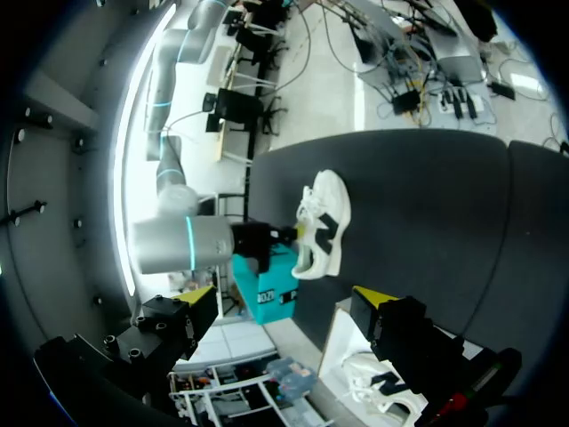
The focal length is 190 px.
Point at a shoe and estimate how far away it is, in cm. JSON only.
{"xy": [324, 209], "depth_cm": 43.9}
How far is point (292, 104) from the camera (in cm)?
209.5
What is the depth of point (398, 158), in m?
0.32
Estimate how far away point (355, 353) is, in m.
0.38
